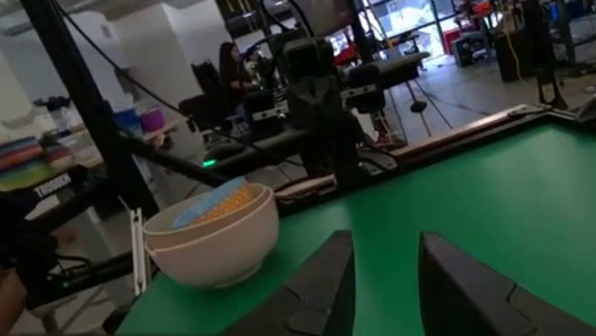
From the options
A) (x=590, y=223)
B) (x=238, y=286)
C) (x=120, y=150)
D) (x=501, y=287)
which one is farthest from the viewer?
(x=120, y=150)

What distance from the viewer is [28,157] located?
200.9cm

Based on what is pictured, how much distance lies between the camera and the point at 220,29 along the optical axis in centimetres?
501.9

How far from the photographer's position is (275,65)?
25.43 inches

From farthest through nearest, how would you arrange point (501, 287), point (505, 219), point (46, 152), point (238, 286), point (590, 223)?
point (46, 152), point (238, 286), point (505, 219), point (590, 223), point (501, 287)

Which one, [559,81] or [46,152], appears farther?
[559,81]

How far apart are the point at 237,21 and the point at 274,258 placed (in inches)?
186.52

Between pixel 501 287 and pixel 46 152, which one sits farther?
pixel 46 152

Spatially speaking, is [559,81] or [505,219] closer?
[505,219]

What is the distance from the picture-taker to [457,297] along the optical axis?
73 mm

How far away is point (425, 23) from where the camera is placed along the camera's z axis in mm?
4861

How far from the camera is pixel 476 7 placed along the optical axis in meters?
4.678

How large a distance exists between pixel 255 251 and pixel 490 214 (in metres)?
0.293

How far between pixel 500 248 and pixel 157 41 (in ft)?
16.446

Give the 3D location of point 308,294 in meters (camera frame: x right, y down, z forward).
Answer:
(0.002, 0.021, 0.071)

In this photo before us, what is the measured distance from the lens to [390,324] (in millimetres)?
376

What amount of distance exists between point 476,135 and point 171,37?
467.5cm

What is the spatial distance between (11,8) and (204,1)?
6.051 ft

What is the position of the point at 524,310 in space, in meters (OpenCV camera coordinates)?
(0.035, 0.022, 0.062)

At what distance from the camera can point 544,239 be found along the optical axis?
1.321 feet

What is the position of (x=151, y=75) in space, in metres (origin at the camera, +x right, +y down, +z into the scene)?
(-1.601, -1.019, 4.947)

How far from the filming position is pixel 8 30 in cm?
381.0

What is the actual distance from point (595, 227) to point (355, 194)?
39.8 centimetres
